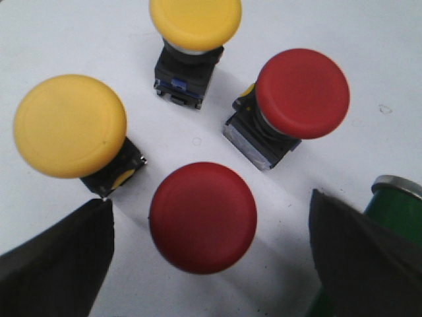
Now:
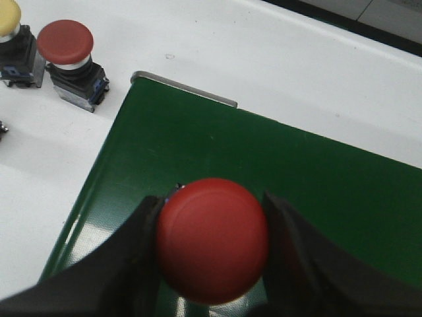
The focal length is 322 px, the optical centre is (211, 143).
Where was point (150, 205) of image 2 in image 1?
on the gripper
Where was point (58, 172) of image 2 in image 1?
hidden
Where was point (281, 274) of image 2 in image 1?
on the gripper
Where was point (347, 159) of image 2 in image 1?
out of view
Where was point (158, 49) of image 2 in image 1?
[371, 94]
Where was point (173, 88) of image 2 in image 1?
out of view
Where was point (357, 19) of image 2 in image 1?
out of view
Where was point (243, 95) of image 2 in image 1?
out of view
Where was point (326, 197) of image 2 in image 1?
out of view
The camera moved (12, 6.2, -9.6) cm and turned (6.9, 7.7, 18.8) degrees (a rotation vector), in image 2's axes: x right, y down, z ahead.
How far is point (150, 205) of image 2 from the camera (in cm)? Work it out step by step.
Match in image 1: it moves with the camera, so can't triangulate
Depth by eye ≈ 11.3 cm
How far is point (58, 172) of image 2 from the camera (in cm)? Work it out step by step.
Match in image 1: hidden, so can't triangulate
Depth by eye ≈ 27.0 cm
